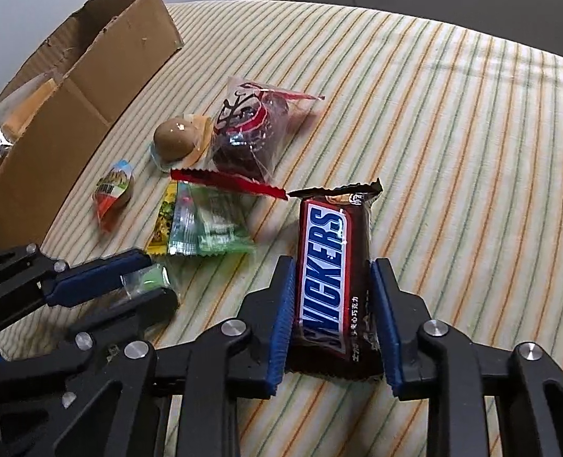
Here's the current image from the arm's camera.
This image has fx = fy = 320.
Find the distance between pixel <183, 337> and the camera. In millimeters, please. 142 millimeters.
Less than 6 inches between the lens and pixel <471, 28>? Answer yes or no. No.
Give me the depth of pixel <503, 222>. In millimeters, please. 117 millimeters.
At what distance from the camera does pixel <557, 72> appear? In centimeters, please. 12.8 centimeters.
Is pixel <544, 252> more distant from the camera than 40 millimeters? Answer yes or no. Yes.
